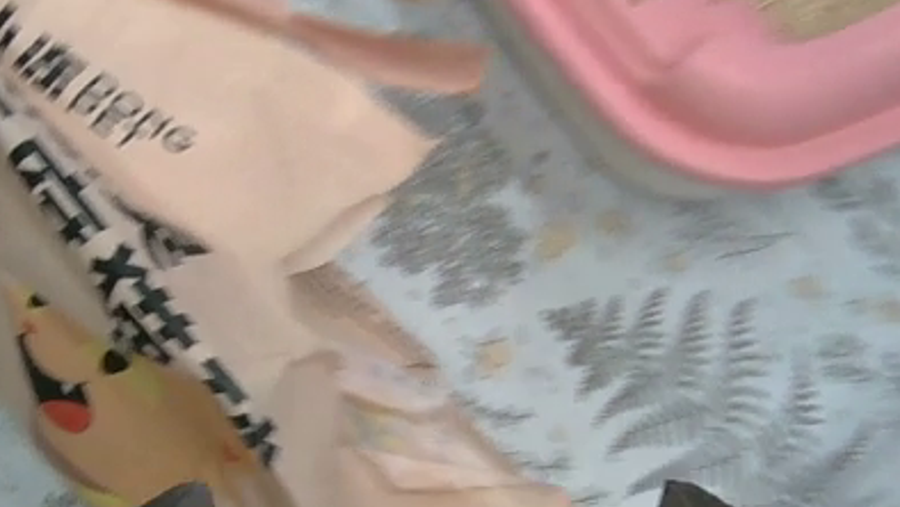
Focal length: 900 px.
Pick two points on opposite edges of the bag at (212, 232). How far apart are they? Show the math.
Physical span ≈ 14.3 cm
Edge pixels: (55, 467), (325, 65)
Apparent span = √((325 - 55)² + (467 - 65)²) = 484 px
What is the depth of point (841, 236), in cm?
39.5
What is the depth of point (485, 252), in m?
0.378
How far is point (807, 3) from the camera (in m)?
0.402
